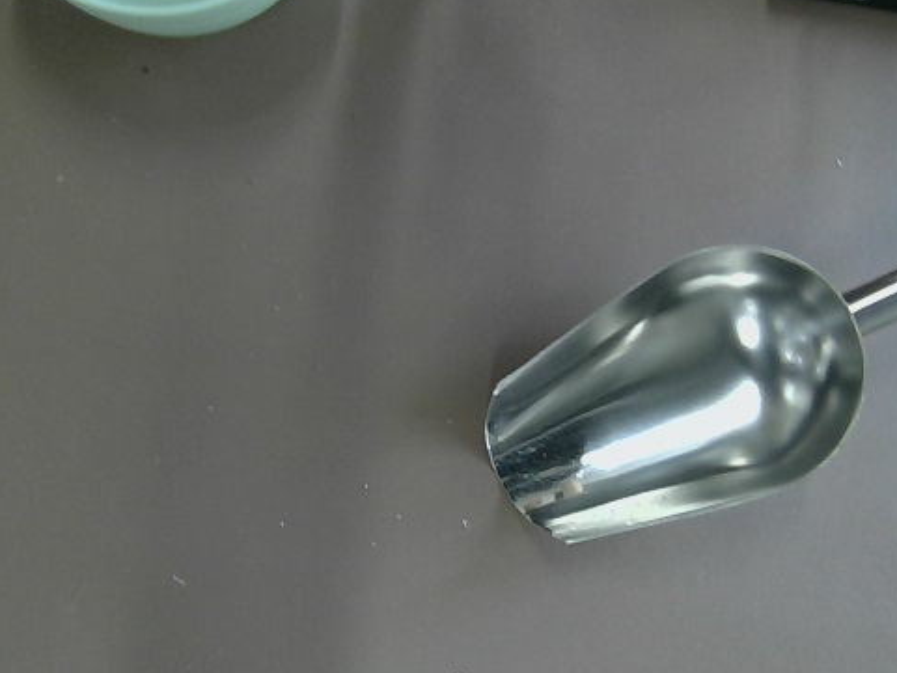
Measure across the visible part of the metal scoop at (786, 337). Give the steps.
True size: about 8.4 cm
Edge pixels: (731, 246), (844, 432)
Size in the image = sqrt((844 - 731)^2 + (432 - 246)^2) = 218 px
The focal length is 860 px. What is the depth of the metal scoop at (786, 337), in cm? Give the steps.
Distance from the camera = focal length * true size / size in the image = 860 * 8.4 / 218 = 33.1 cm
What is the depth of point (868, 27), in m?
0.383
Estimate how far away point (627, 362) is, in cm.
34.4
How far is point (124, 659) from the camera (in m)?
0.350
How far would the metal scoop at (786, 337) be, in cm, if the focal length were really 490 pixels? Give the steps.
Distance from the camera = focal length * true size / size in the image = 490 * 8.4 / 218 = 18.9 cm
